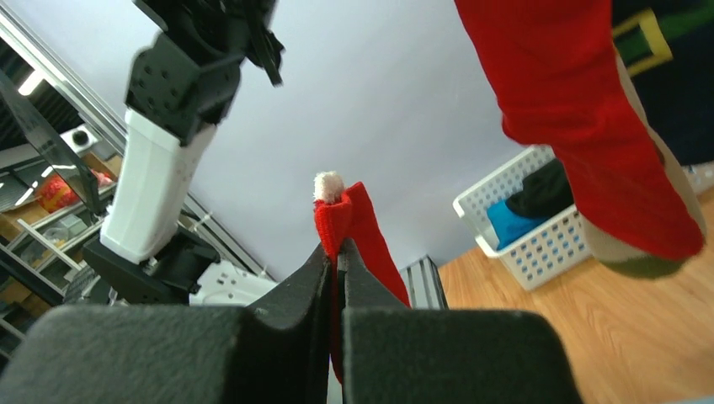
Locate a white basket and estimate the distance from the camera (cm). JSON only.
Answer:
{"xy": [539, 231], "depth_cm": 45.3}

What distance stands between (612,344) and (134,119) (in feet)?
1.64

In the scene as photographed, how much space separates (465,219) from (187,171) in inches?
17.55

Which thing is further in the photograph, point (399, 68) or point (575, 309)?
point (399, 68)

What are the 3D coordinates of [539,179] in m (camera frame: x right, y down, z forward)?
(0.263, -0.029, 0.510)

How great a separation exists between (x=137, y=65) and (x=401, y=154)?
45.5 cm

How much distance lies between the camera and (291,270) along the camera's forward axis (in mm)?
757

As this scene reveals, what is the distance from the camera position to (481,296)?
1.791ft

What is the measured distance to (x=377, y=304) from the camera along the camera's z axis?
0.08m

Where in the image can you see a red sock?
(352, 220)

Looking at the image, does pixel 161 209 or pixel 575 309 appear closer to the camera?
pixel 161 209

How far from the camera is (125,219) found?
1.180 ft

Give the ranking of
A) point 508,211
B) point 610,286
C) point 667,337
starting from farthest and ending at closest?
1. point 508,211
2. point 610,286
3. point 667,337

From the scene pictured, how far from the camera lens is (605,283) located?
1.405 ft

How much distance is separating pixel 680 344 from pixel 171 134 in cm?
49.0

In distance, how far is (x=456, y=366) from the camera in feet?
0.10

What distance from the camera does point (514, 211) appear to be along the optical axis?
56.3 cm

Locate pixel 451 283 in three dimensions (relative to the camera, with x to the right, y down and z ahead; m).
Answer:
(0.167, 0.142, 0.614)

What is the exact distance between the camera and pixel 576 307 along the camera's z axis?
429 millimetres
